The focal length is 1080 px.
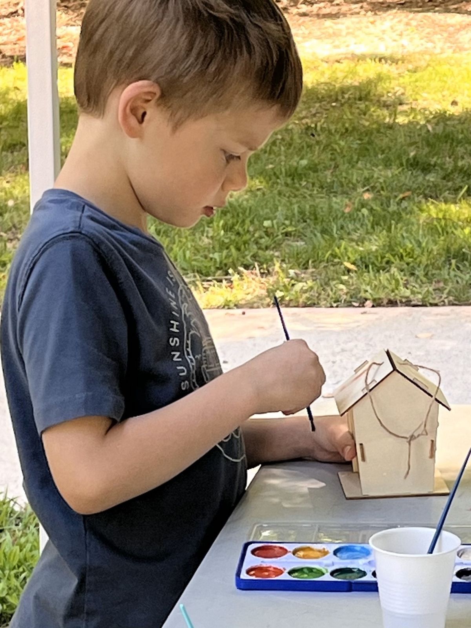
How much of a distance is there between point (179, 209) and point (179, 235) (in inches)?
119

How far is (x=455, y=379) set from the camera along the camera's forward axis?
3869 mm

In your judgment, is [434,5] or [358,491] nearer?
[358,491]

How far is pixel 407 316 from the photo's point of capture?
4.03 metres

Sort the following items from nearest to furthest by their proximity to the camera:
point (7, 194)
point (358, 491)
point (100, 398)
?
point (100, 398) < point (358, 491) < point (7, 194)

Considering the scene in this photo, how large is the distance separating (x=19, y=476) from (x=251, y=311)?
1.12 metres

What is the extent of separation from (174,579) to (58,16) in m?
3.32

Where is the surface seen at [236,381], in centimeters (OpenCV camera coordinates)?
(0, 7, 109)

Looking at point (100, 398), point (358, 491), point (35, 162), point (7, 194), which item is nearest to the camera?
point (100, 398)

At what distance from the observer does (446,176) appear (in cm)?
445

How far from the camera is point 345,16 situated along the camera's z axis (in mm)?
4449

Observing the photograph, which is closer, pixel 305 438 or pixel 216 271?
pixel 305 438

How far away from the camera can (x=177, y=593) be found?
1146mm

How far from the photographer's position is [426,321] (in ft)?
13.2

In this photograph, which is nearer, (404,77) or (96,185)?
(96,185)

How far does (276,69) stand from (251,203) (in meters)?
3.15

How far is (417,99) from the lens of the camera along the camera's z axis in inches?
177

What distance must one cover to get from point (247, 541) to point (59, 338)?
0.28 meters

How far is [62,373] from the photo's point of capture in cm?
101

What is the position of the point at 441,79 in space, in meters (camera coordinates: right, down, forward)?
(0.86, -0.98, 4.51)

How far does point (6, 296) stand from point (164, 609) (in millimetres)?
368

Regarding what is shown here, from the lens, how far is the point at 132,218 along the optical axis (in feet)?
3.92

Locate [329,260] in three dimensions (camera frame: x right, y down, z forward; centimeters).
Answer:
(37, -21, 418)
